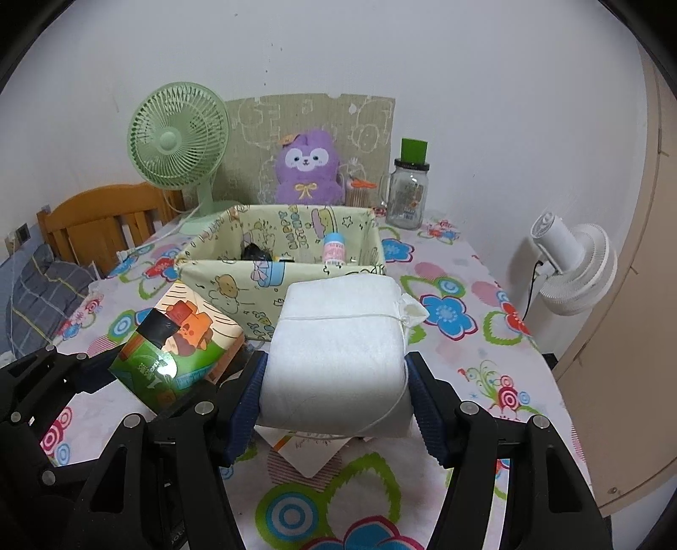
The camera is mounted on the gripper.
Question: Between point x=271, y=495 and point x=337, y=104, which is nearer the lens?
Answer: Point x=271, y=495

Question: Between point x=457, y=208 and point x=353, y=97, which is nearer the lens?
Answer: Point x=353, y=97

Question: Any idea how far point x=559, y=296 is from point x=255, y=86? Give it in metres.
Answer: 0.918 meters

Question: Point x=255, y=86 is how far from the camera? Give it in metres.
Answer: 0.456 meters

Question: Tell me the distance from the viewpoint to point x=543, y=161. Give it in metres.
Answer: 0.503 meters

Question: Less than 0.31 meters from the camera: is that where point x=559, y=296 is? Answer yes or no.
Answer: No

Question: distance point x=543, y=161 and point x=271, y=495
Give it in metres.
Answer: 0.903 meters

